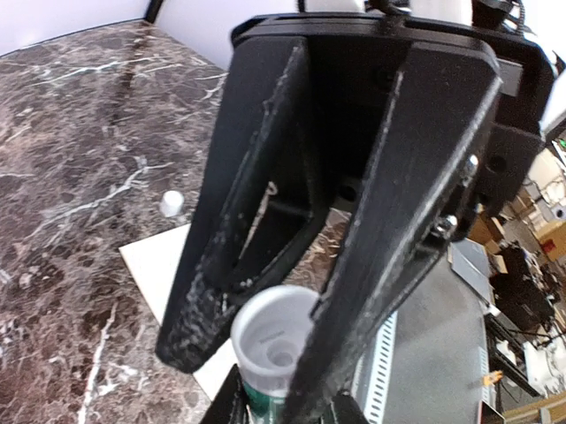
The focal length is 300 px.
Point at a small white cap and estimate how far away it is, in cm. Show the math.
Location: (172, 202)
Edges: (167, 217), (175, 191)
Span in the image = √((175 - 167)² + (217 - 191)²) = 27 px
Physical span ≈ 3.4 cm
Depth = focal length · physical span / span in the image = 300 · 3.4 / 27 = 37.8 cm
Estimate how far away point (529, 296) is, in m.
2.51
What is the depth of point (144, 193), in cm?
35.9
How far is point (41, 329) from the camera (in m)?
0.21
